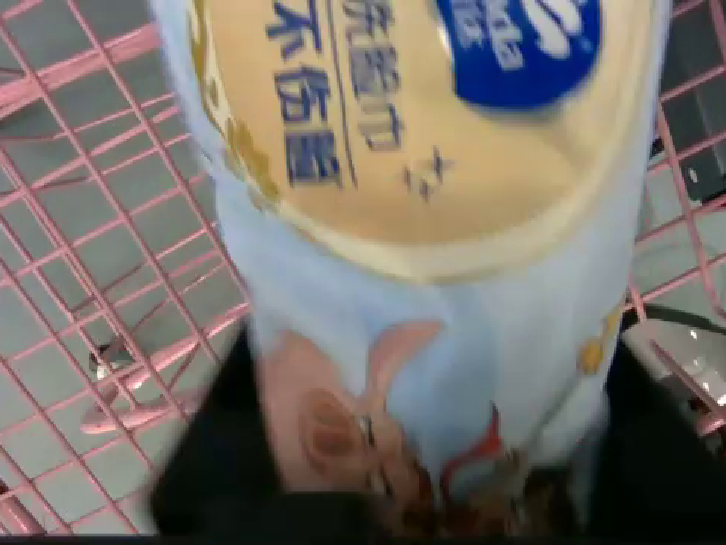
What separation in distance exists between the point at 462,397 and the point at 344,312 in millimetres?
20

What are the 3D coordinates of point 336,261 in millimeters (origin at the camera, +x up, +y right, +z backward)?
(1, -3, -64)

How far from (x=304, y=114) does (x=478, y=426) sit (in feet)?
0.160

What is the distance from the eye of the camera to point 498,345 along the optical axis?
0.215 feet

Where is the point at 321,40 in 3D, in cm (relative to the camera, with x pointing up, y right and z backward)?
(2.6, -0.5, -5.7)

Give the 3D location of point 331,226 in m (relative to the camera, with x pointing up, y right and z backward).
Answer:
(0.006, -0.004, -0.062)

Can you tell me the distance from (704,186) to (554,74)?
10.81 inches

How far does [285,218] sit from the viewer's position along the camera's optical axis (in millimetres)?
63

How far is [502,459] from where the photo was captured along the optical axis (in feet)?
0.243

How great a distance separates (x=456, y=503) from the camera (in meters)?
0.076

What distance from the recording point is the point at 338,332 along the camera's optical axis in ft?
0.228

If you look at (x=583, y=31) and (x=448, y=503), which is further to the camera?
(x=448, y=503)

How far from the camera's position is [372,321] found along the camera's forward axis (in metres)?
0.068

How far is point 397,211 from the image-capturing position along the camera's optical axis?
0.061 meters

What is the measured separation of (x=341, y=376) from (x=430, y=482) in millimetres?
22

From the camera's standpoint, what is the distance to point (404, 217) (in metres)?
0.061

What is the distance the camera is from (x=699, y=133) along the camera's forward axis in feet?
0.856
